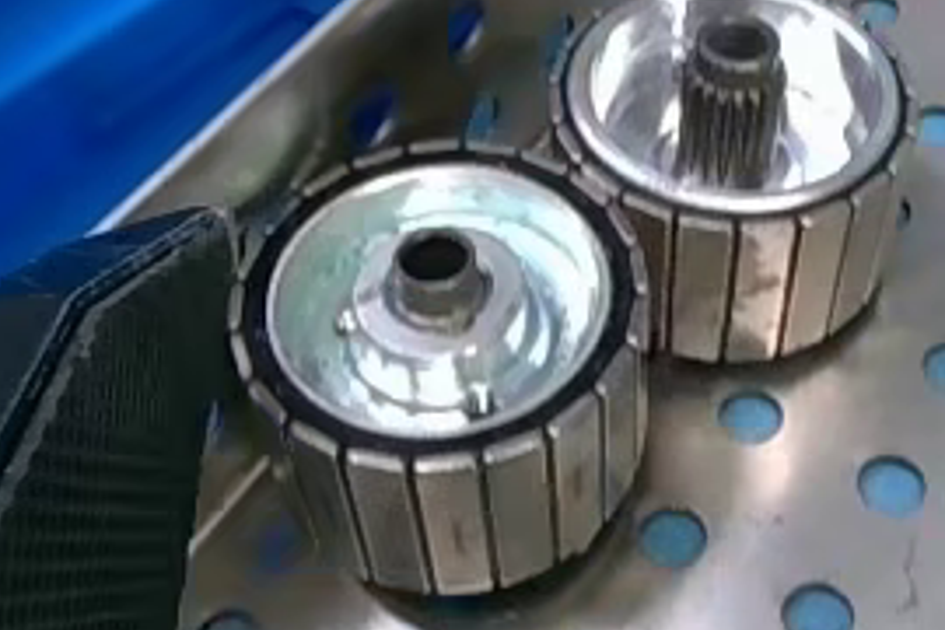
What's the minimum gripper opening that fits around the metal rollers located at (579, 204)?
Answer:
about 3.0cm
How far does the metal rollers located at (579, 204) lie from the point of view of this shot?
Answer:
about 11.9cm
